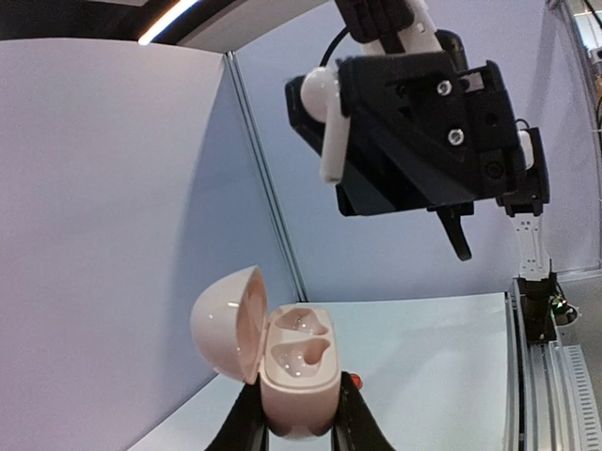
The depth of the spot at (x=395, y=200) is 0.136 meters.
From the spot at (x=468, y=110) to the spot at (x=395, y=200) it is 0.054 meters.
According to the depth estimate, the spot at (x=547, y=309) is 0.543 meters from the camera.
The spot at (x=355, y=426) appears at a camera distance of 0.065 meters.
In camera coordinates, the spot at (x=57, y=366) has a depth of 0.461 meters.
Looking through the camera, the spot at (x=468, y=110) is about 0.123 meters away.
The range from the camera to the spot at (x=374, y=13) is 0.136 meters.
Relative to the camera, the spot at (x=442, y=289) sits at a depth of 0.897 meters.
